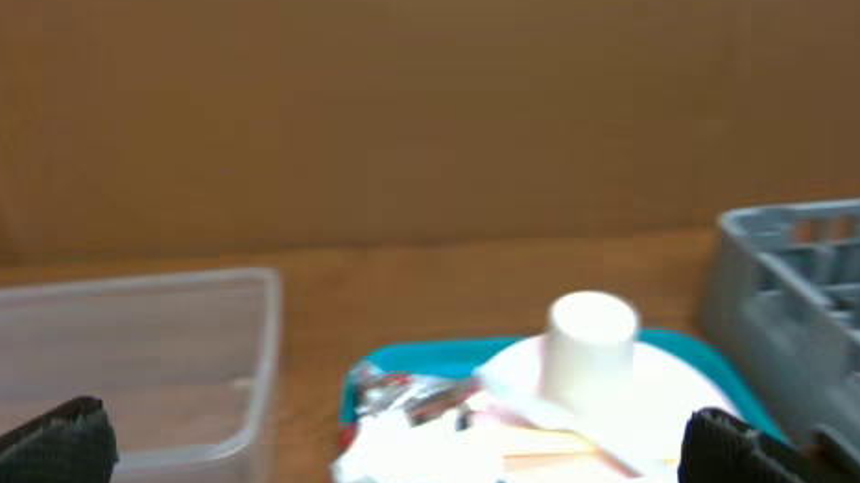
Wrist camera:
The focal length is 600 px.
<question>does the tool need to go right to center on the white cup</question>
<answer>Yes</answer>
<question>how far forward must the claw go to be level with the white cup
Write numbers in words.</question>
<answer>Ten inches</answer>
